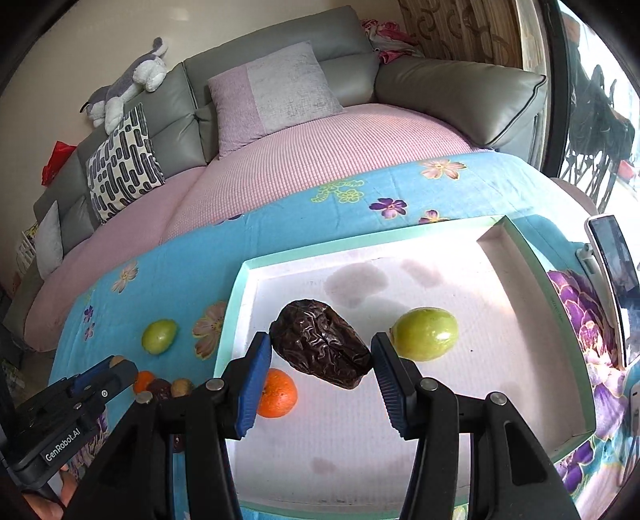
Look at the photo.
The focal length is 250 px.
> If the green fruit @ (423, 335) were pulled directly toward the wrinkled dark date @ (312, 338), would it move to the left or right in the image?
Left.
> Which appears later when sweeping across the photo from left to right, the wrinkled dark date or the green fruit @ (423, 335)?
The green fruit.
